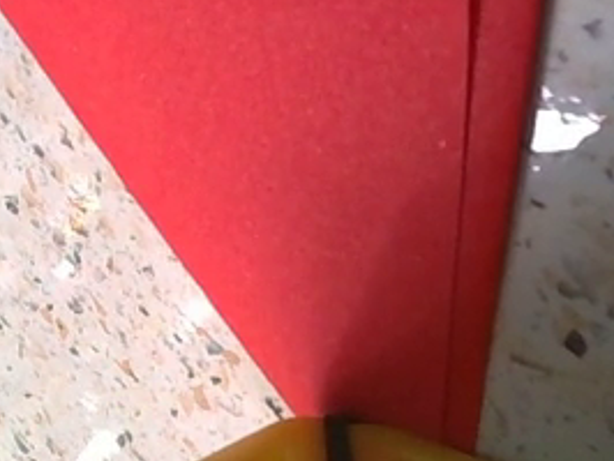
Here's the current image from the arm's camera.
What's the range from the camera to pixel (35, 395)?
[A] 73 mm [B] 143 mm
B
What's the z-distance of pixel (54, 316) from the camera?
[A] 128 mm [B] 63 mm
A
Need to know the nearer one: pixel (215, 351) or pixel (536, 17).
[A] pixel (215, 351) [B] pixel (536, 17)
B
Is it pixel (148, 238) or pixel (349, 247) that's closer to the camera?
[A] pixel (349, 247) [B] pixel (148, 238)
A
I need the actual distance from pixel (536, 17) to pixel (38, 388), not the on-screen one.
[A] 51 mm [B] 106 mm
B
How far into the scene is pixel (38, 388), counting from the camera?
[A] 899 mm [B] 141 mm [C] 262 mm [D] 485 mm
B
